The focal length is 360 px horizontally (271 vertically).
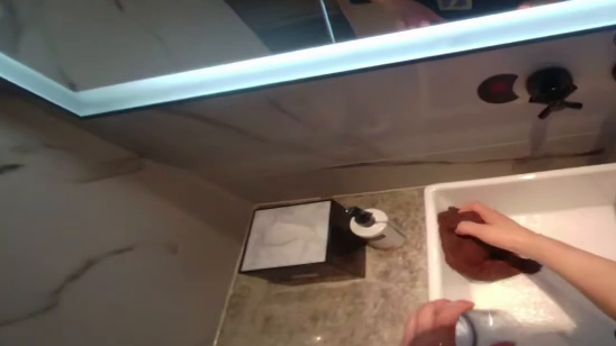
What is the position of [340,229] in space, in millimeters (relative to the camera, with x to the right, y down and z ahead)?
(58, 142, 693)

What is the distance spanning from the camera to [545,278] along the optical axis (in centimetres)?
44.4

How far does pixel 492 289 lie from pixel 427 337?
9.32 inches

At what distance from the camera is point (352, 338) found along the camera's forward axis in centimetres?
58.1

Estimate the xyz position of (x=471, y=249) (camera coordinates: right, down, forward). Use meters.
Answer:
(0.216, 0.141, 0.453)

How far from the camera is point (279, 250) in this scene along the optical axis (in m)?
0.598

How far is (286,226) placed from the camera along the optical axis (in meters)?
0.618

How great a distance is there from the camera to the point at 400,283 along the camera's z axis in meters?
0.596

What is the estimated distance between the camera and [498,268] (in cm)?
45.1

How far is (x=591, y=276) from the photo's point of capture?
0.271 meters

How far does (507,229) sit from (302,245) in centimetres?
31.7

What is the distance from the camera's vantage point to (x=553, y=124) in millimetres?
464

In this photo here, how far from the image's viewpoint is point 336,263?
2.262ft

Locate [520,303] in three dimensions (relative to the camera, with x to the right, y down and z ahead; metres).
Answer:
(0.288, 0.248, 0.435)
